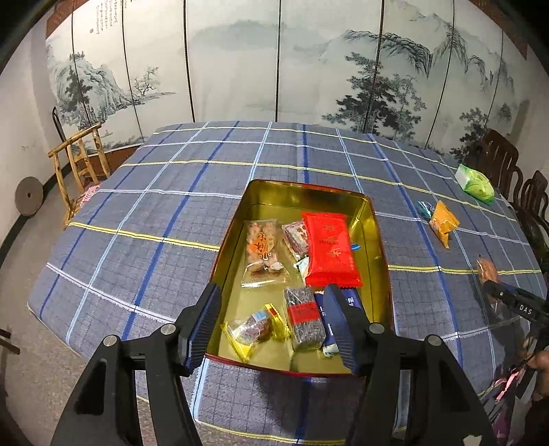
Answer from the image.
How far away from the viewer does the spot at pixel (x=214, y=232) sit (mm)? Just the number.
292
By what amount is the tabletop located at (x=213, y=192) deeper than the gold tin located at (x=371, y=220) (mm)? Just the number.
95
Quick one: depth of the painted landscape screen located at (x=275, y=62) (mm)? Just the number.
804
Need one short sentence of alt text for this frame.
A robot gripper hovers over a table where packaged snacks sit in a shiny tray.
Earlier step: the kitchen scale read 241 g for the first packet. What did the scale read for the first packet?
241 g
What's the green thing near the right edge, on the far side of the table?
A green and white packet
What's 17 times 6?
102
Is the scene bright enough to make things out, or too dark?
Bright enough
